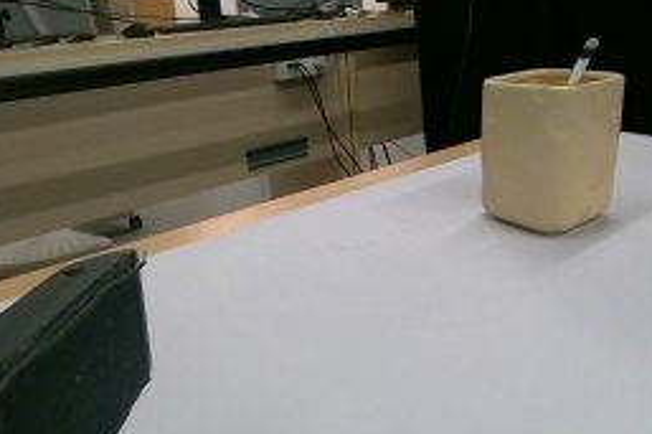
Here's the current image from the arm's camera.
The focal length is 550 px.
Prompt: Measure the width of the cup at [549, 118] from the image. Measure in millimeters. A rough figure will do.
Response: approximately 97 mm

